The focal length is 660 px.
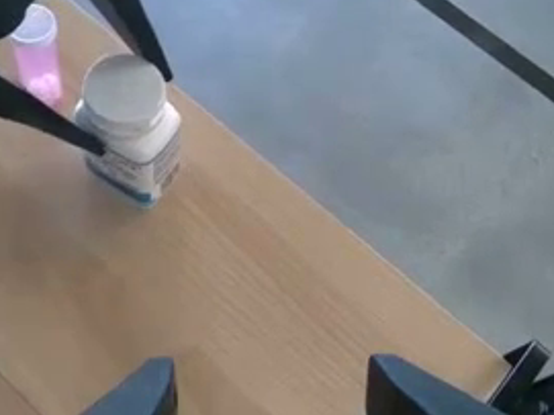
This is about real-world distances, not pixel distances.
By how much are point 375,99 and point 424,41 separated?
257mm

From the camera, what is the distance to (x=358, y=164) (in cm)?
166.5

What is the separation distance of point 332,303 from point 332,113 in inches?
54.56

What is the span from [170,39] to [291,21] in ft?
1.100

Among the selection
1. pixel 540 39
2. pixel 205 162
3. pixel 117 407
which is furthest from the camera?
pixel 540 39

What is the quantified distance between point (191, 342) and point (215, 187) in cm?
9.7

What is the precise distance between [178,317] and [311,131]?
4.471 ft

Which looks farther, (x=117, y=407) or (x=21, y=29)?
(x=21, y=29)

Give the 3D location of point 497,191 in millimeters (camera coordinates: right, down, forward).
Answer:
(538, -35, 1702)

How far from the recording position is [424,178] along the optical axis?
1.679 meters

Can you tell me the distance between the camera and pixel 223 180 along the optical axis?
39.9 centimetres

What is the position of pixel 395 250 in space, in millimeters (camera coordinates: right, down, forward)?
(270, 103, 1568)

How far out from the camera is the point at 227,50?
1769 millimetres

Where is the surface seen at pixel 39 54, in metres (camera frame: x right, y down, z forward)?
(-0.130, -0.083, 0.360)

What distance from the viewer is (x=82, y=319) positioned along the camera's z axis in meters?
0.342

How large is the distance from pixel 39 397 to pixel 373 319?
185mm

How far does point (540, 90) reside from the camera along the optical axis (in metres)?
1.887

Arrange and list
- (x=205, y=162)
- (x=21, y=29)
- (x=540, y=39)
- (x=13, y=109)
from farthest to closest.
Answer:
(x=540, y=39) > (x=205, y=162) > (x=21, y=29) > (x=13, y=109)

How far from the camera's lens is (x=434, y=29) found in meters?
1.928

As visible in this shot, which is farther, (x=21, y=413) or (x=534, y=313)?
(x=534, y=313)

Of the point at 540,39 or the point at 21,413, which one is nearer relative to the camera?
the point at 21,413

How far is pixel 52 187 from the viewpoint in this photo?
37.5 cm

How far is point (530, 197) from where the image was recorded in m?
1.713
